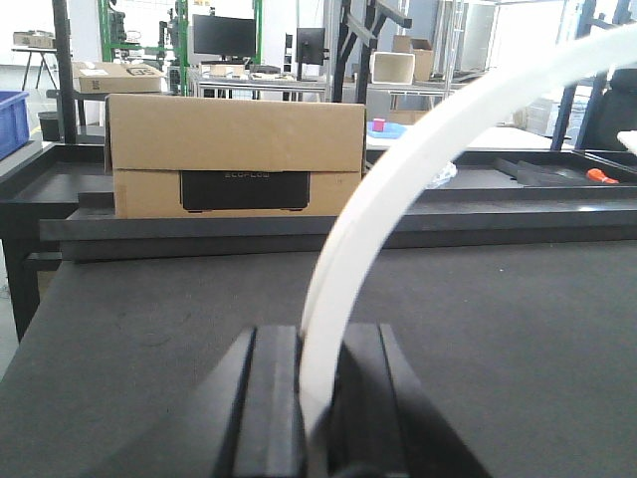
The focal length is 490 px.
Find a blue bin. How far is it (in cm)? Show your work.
Location: (14, 124)
Opposite edges: (14, 92), (14, 150)
Size in the image = 150 - 92 = 58 px
True size ≈ 17.6 cm
Depth = focal length × true size / size in the image = 490 × 17.6 / 58 = 148.7 cm
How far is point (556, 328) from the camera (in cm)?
77.0
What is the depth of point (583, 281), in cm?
92.3
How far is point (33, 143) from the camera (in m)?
1.498
